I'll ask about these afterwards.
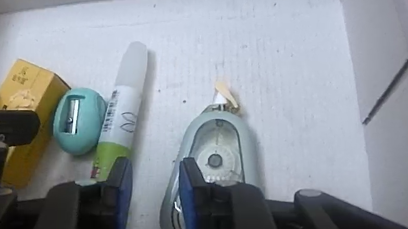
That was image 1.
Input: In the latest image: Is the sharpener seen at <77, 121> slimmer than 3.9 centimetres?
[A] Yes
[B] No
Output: [A] Yes
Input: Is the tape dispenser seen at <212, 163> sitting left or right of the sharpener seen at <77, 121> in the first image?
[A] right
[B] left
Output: [A] right
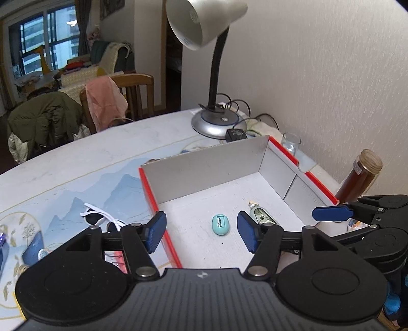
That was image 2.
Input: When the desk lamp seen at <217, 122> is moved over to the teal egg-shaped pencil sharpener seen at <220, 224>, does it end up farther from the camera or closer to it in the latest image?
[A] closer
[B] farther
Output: [A] closer
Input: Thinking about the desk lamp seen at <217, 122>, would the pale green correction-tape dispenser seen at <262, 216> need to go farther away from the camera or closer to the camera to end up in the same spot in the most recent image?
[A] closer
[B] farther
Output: [B] farther
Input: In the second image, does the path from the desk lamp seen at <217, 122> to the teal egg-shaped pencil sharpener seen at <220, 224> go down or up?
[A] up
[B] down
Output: [B] down
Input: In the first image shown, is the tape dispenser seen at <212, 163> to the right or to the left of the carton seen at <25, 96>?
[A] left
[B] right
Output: [B] right
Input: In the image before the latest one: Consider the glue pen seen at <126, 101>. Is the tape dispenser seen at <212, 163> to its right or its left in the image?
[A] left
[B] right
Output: [B] right
